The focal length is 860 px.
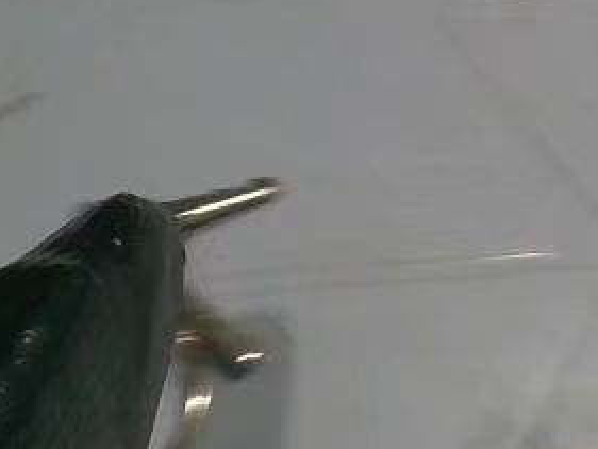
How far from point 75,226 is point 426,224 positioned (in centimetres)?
9.8

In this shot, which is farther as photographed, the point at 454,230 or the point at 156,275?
the point at 454,230

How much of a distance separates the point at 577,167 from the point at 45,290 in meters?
0.146

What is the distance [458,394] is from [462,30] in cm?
12.8

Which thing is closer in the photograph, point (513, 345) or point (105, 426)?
point (105, 426)

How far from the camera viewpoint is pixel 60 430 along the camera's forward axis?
69mm

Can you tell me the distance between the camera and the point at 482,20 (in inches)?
9.63

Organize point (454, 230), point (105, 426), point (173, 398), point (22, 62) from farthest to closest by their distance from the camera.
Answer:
point (22, 62) → point (454, 230) → point (173, 398) → point (105, 426)

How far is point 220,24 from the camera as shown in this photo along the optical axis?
23.6cm

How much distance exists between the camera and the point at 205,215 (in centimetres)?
17.5

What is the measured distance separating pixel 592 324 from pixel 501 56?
99 mm

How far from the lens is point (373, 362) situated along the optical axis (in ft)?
0.486

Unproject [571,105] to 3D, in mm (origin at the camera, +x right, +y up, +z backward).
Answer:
(69, 30, -212)

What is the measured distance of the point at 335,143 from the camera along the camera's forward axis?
0.641 feet

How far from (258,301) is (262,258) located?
1.1 centimetres

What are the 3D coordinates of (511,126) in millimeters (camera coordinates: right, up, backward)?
(51, 23, -204)

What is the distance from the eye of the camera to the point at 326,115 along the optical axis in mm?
204

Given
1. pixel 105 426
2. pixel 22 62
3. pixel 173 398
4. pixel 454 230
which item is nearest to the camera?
pixel 105 426

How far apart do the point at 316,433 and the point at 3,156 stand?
0.093 metres

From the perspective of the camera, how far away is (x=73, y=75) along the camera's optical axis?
0.212 meters

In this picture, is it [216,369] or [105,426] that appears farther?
[216,369]

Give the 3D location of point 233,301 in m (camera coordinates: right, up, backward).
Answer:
(-0.012, -0.014, -0.158)

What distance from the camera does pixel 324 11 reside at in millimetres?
245
